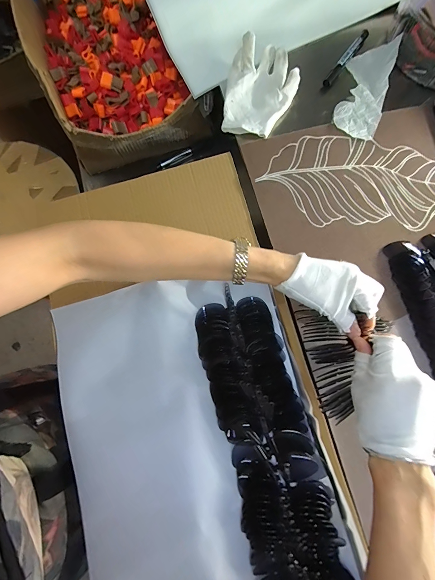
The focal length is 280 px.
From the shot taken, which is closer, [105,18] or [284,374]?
[284,374]

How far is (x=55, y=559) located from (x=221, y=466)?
0.712ft

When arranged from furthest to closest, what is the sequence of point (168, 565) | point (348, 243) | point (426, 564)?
point (348, 243) → point (168, 565) → point (426, 564)

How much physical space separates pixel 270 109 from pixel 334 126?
0.352 ft

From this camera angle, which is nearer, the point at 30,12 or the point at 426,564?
the point at 426,564

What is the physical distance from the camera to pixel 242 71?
18.39 inches

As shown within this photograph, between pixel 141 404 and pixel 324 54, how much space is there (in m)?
0.653

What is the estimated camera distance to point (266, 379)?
0.373 meters

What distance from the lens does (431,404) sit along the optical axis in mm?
267

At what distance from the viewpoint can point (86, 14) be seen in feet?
1.966

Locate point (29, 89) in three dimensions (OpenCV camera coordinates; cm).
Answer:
(-54.7, -58.4, 82.4)

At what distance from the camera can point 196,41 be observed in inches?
18.59

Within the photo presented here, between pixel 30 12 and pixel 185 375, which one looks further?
pixel 30 12

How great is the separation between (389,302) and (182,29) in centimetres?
54.3

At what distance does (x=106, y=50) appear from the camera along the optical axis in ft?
1.882

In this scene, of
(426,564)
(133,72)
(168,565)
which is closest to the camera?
(426,564)

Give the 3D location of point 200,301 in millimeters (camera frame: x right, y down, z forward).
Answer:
(-25, 16, 403)

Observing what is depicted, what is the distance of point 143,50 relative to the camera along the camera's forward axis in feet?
1.846

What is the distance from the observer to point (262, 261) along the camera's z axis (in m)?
0.302

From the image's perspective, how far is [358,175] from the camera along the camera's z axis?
0.441 metres

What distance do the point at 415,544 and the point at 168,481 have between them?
0.250 metres

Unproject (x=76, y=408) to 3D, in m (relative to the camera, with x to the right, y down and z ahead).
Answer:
(-0.187, 0.158, 0.376)

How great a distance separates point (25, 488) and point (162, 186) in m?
0.398
